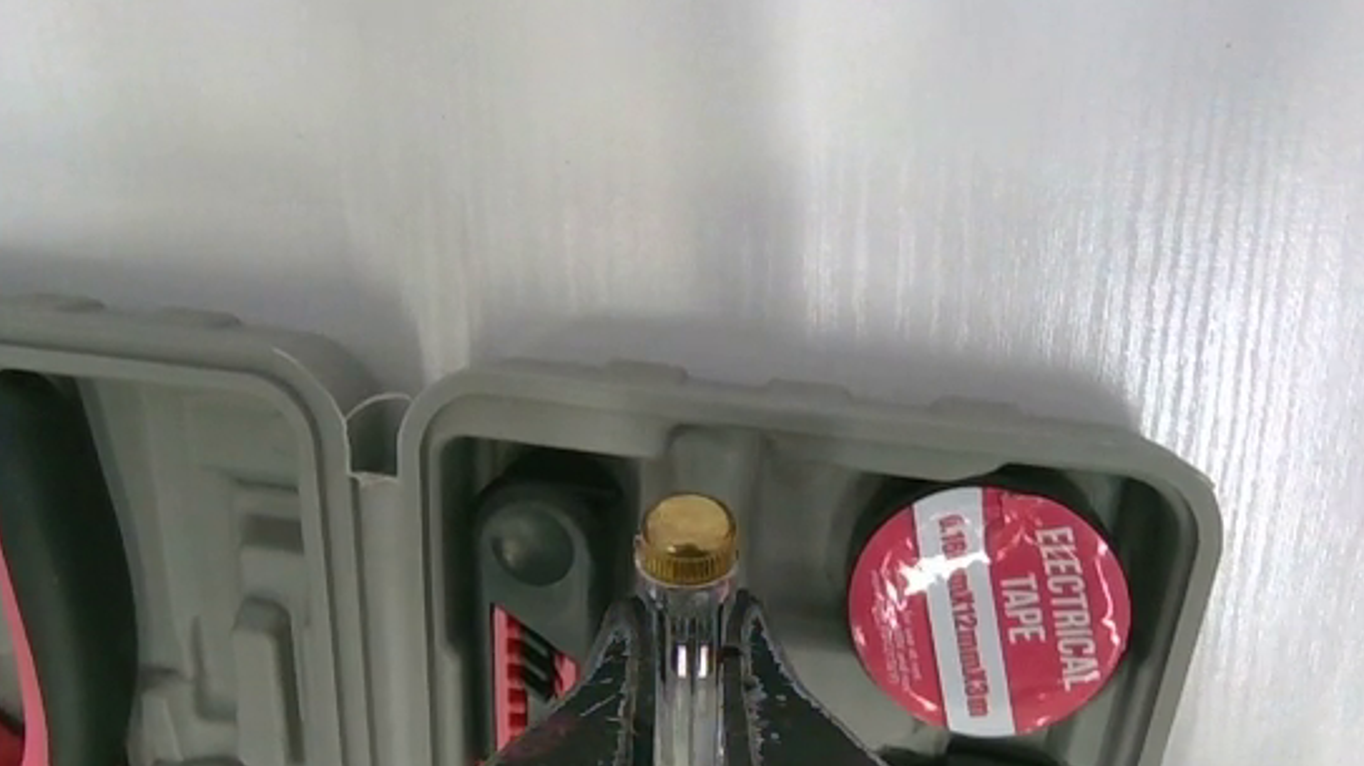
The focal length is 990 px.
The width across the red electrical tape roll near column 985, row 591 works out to 4.2 cm.
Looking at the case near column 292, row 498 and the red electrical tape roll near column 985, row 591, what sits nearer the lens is the red electrical tape roll.
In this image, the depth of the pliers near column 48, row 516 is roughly 17.1 cm.
